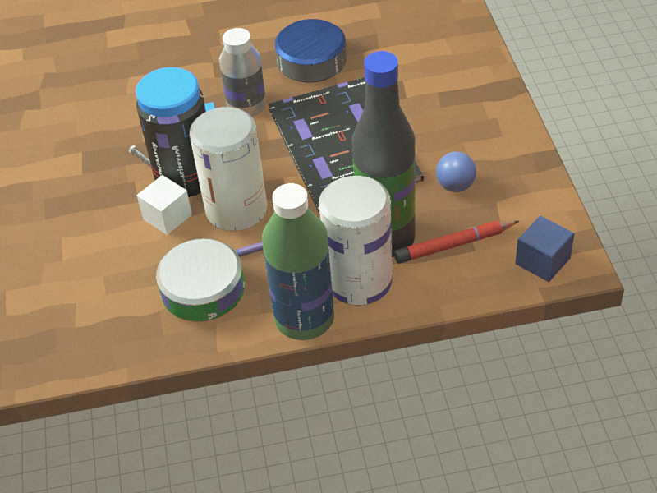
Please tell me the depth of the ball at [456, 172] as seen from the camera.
1.168 m
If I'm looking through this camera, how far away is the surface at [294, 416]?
1.922 m
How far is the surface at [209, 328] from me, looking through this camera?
1.098 m
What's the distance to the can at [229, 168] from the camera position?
1.107 m
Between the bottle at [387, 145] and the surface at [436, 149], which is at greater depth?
the surface at [436, 149]
